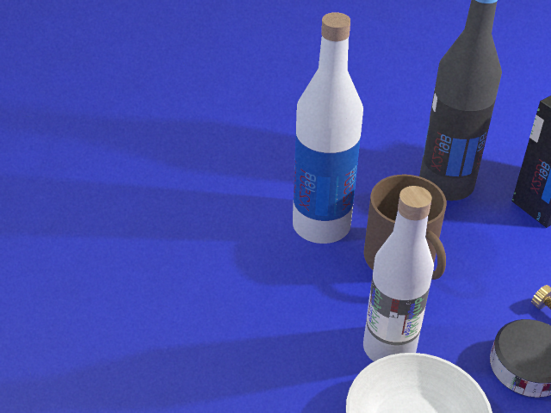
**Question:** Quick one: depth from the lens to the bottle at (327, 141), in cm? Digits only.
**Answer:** 96.3

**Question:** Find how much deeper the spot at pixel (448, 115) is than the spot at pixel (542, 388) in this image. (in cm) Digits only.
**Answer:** 14.7

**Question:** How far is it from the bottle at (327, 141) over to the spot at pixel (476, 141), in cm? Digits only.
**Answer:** 22.3

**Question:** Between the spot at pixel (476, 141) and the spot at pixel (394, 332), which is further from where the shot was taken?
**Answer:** spot at pixel (476, 141)

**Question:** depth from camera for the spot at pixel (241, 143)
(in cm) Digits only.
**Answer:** 121.9

